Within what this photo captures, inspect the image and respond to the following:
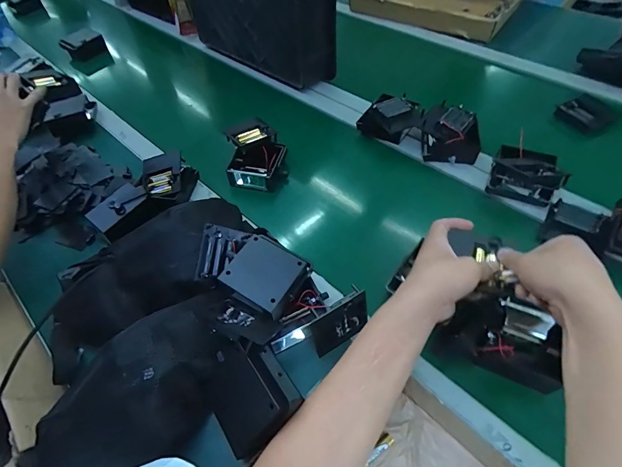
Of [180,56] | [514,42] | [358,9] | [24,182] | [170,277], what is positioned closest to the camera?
[170,277]

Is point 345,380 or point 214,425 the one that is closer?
point 345,380

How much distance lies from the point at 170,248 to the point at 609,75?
0.908 meters

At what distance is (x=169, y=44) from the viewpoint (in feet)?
4.000

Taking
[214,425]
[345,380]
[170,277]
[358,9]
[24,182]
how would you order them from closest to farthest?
1. [345,380]
2. [214,425]
3. [170,277]
4. [24,182]
5. [358,9]

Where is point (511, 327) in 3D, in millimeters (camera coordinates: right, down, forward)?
(247, 117, 472)

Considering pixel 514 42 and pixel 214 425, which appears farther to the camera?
pixel 514 42

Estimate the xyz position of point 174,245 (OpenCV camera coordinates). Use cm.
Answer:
(-18.8, 1.6, 49.0)

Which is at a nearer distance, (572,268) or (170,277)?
(572,268)

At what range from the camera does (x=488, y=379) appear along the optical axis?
18.14 inches

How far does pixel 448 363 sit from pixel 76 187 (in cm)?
68.3

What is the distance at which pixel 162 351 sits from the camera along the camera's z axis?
39.7cm

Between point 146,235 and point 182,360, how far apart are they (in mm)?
202

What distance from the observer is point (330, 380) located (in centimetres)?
37.2

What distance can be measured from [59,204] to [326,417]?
57.6 centimetres

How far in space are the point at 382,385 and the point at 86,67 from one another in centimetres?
125.3

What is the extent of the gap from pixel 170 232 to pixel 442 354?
1.287 ft

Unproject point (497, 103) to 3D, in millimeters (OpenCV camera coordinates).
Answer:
(681, -476, 1393)

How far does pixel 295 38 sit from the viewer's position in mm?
765

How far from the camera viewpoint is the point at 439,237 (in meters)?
0.447

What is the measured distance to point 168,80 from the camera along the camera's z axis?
56.75 inches

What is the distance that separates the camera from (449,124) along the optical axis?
0.652 metres

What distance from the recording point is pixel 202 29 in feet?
3.350
